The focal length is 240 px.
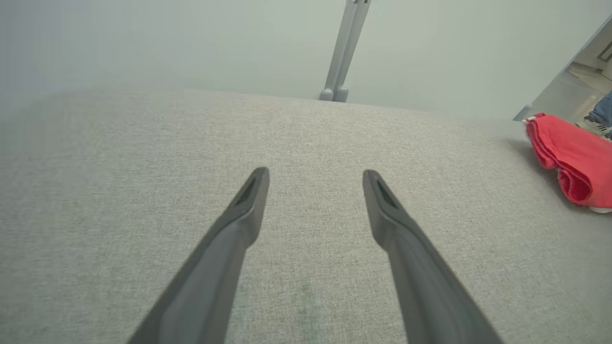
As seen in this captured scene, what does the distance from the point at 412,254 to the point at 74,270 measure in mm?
224

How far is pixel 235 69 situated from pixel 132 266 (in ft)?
1.725

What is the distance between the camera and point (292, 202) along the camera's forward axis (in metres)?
0.227

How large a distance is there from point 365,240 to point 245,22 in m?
0.525

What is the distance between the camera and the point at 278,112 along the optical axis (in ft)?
1.113

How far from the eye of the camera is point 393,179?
10.78 inches

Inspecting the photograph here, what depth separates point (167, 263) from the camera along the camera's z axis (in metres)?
0.174

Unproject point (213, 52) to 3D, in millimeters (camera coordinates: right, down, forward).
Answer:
(-210, -267, 544)

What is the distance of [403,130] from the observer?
14.34 inches

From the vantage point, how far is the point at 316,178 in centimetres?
25.4

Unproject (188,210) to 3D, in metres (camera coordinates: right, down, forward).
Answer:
(-0.101, 0.040, 0.204)

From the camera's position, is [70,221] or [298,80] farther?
[298,80]

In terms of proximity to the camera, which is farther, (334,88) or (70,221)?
(334,88)

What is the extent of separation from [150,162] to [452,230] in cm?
31.7

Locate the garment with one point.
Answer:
(571, 160)

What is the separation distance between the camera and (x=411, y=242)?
0.068m

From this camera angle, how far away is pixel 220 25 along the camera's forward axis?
50.7 centimetres

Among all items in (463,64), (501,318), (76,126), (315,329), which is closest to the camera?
(315,329)
